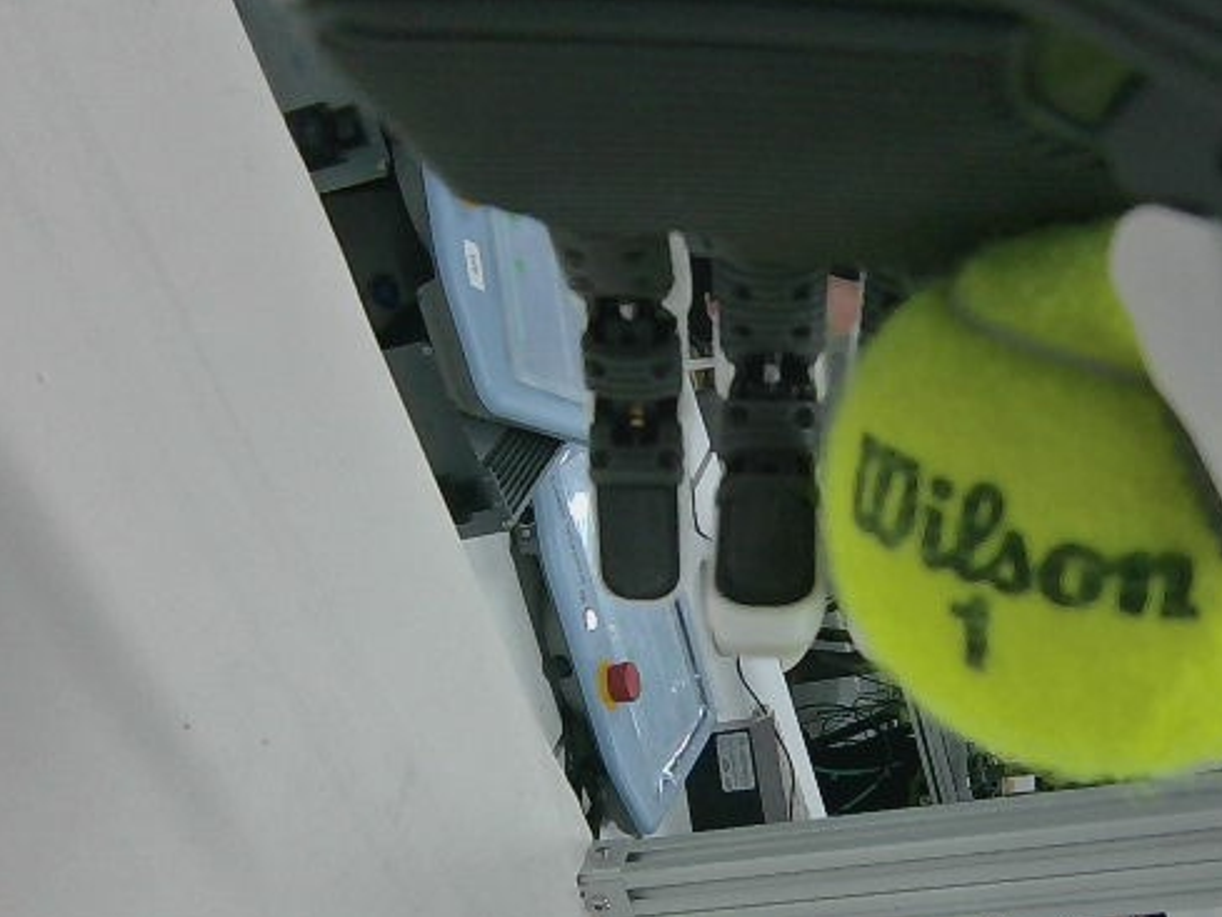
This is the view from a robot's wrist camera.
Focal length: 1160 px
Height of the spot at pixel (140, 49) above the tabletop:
0.0 centimetres.
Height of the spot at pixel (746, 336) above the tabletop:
25.5 centimetres.
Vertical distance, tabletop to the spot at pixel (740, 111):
27.6 centimetres.
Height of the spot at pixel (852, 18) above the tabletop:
28.6 centimetres.
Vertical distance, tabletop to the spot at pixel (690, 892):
6.2 centimetres.
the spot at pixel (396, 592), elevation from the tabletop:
0.0 centimetres.
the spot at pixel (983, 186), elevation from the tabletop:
29.2 centimetres.
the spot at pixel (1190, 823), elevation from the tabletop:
32.4 centimetres.
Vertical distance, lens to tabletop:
29.4 centimetres.
